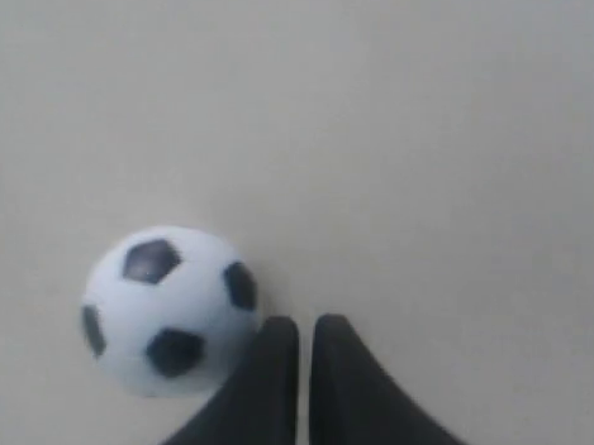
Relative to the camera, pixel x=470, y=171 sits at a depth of 12.1 cm.
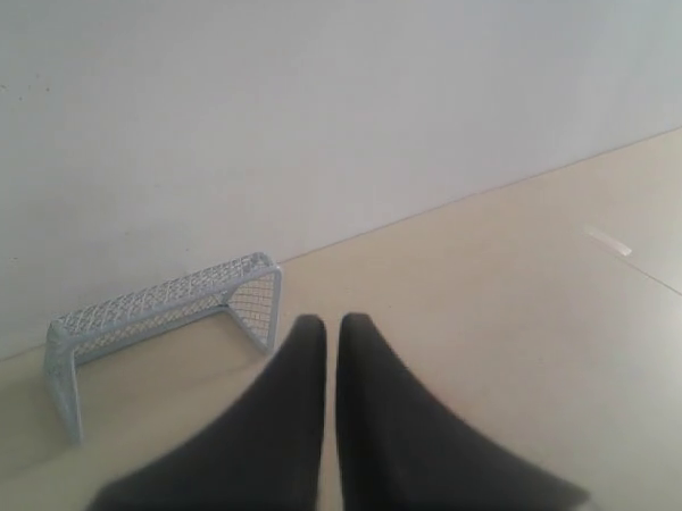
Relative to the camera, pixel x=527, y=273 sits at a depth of 81.7 cm.
